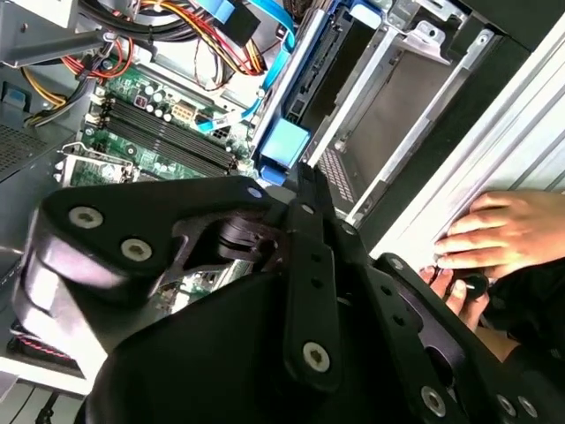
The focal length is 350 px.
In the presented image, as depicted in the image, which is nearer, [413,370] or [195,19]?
[413,370]

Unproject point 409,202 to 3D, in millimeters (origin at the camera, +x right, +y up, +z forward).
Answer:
(81, 5, 222)

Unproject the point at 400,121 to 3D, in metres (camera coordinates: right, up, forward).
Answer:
(0.094, 0.070, 0.275)

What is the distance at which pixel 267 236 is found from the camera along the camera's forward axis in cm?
11.2

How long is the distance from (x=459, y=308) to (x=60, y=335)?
1.509 feet

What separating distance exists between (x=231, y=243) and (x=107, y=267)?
0.158 ft

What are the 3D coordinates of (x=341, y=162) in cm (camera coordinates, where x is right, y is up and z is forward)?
(5.9, 4.6, 34.2)

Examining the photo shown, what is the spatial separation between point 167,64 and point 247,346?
1.085ft

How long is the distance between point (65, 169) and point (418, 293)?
36.2 cm

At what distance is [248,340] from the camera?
0.230 feet

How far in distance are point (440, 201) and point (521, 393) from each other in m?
0.368

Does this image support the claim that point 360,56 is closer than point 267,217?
No

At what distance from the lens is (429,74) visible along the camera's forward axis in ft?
0.826

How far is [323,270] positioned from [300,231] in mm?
19

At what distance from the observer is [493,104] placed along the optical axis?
14.38 inches

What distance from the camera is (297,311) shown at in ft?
0.238

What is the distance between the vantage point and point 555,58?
0.342m

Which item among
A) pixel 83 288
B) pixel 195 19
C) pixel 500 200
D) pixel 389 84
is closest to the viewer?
pixel 83 288

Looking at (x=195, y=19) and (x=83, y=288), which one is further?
(x=195, y=19)

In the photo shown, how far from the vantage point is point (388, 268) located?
120mm

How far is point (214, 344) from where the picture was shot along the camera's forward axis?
2.59 inches

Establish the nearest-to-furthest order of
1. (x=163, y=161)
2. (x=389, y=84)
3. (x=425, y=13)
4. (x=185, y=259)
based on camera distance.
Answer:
(x=185, y=259), (x=425, y=13), (x=389, y=84), (x=163, y=161)

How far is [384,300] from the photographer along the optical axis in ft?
0.292
